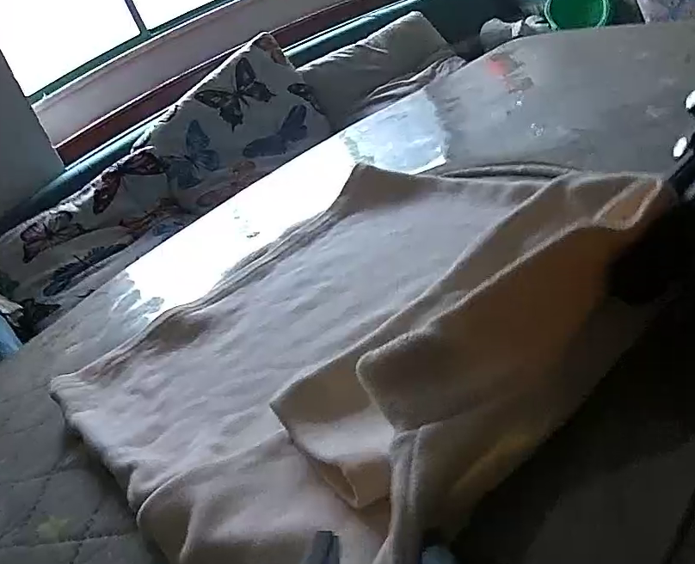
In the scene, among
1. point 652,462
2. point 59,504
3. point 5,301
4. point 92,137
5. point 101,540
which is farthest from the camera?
point 92,137

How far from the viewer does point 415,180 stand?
44.9 centimetres

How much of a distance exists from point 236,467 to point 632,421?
0.140 meters

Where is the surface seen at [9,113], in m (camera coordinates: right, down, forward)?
(-1.049, -0.566, 1.767)

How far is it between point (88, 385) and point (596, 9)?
2.267 m

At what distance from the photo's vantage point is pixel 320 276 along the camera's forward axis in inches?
15.15

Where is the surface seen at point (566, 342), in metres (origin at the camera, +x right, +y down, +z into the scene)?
(0.069, 0.018, 0.194)

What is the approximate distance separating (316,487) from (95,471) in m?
0.153

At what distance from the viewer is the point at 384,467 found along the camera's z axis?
17.9 cm

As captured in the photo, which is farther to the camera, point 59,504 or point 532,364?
point 59,504

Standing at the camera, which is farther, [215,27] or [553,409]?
[215,27]

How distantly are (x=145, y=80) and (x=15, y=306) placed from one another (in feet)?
4.403

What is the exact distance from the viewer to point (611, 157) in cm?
38.1

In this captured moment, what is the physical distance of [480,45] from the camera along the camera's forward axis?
234.0cm

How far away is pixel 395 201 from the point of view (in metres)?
0.452

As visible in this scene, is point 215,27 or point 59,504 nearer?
point 59,504

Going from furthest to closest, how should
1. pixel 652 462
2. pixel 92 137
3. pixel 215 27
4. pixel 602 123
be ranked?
pixel 215 27
pixel 92 137
pixel 602 123
pixel 652 462

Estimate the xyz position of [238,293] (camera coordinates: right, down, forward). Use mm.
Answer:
(-71, 7, 417)

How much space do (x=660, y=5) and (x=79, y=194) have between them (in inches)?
75.92

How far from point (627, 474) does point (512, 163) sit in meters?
0.301

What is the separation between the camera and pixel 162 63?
2530 mm

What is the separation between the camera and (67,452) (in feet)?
1.078

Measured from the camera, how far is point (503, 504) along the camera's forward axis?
0.588ft
